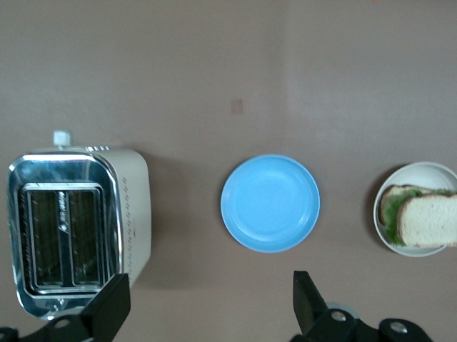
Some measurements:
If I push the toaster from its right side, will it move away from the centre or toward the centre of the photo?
away from the centre
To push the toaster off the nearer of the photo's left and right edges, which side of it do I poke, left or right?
right
